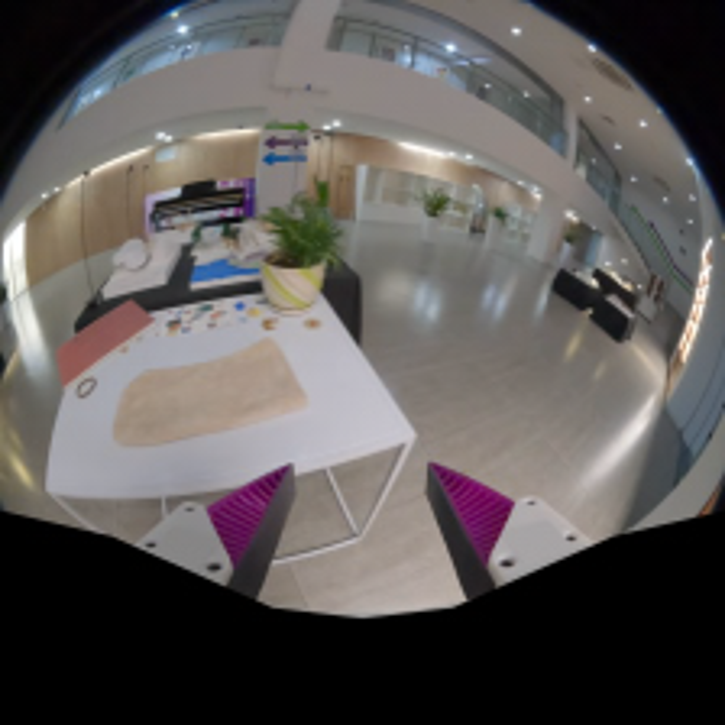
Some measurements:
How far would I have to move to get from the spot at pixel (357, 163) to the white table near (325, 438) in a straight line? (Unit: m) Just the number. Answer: 6.2
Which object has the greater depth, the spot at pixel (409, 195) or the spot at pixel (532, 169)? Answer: spot at pixel (409, 195)
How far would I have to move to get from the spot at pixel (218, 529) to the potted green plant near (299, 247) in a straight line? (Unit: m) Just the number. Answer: 0.7
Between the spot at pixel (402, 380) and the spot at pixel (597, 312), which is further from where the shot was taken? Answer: spot at pixel (597, 312)
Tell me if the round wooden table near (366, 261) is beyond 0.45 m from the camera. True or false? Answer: not in view
